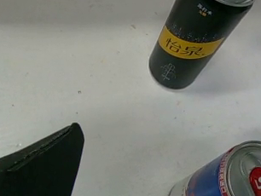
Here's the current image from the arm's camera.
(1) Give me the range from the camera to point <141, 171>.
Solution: 0.324m
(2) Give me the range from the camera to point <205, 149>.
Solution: 0.345m
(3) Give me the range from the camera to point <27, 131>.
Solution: 0.321m
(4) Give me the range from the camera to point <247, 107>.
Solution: 0.378m
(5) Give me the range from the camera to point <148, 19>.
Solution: 0.403m
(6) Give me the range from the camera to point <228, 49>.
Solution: 0.409m
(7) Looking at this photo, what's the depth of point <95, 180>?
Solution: 0.313m
